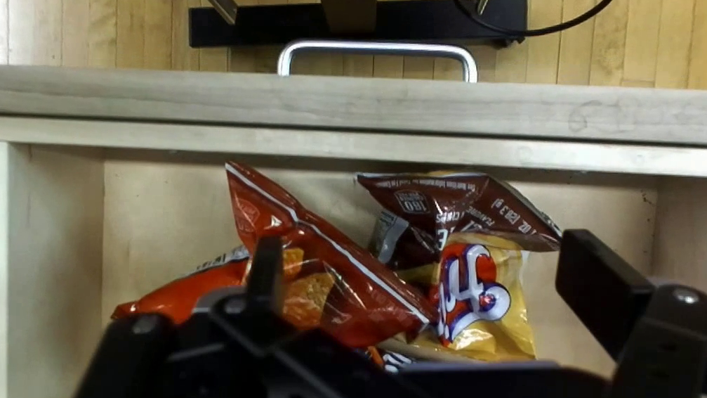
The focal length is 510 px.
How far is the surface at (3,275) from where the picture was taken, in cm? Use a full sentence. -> Seen from the camera, the surface at (3,275) lies at a depth of 25.2 centimetres.
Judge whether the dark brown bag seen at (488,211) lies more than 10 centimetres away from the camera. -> Yep
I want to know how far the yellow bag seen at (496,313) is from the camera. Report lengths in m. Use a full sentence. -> Looking through the camera, the yellow bag seen at (496,313) is about 0.273 metres away.
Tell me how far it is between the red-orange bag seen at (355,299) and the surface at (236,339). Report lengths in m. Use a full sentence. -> The segment joining the red-orange bag seen at (355,299) and the surface at (236,339) has a length of 0.153 metres.
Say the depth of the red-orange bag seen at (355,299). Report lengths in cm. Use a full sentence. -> From where the picture was taken, the red-orange bag seen at (355,299) is about 25.4 centimetres away.
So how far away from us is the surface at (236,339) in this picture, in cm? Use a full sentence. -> In this image, the depth of the surface at (236,339) is roughly 10.4 centimetres.
